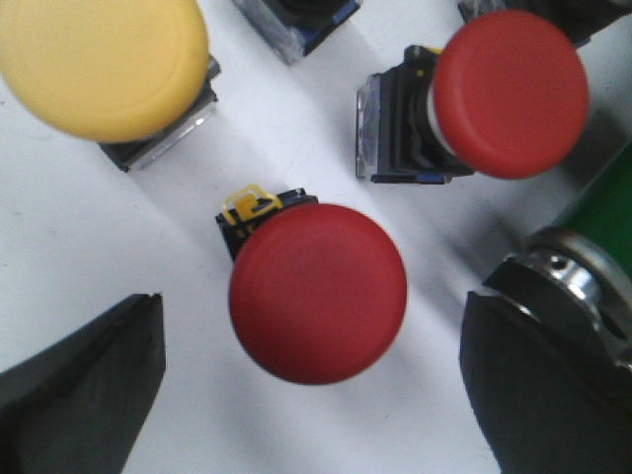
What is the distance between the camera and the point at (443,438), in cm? Its depth is about 19.3 cm.
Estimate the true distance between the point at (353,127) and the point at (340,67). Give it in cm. 2.3 cm
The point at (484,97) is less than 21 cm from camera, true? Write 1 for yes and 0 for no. 1
